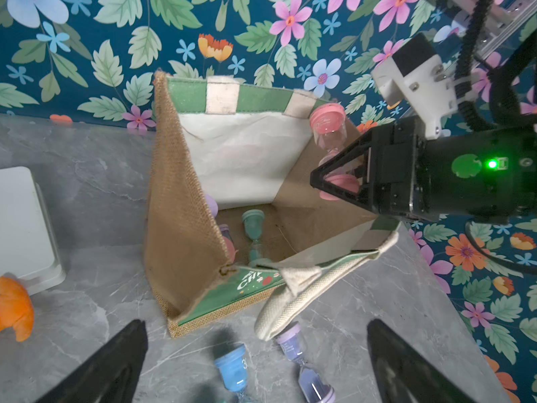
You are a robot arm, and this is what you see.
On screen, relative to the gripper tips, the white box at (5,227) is higher.
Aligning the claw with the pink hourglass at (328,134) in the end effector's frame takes 0.083m to the right and 0.033m up.
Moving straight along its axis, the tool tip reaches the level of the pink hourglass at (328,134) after 0.218m.
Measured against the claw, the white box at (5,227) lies left.
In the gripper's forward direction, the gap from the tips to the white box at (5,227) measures 0.147m.
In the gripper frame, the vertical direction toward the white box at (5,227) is down.
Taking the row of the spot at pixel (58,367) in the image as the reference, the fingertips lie above it.
